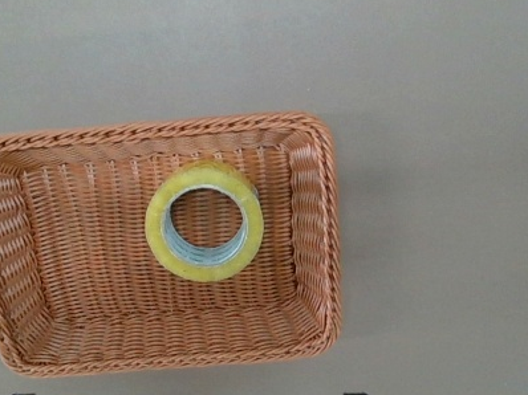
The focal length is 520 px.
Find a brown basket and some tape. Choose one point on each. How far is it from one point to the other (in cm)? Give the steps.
Brown basket: at (80, 297), depth ≈ 54.5 cm
Tape: at (191, 261), depth ≈ 48.4 cm
Gap across the image ≈ 13.0 cm
Depth gap = 54.5 − 48.4 = 6.1 cm
Total distance = √(gap across the image² + depth gap²) = √(13.0² + 6.1²) = 14.4 cm
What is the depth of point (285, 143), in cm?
49.6
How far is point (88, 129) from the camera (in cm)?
45.0
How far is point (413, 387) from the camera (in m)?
0.580
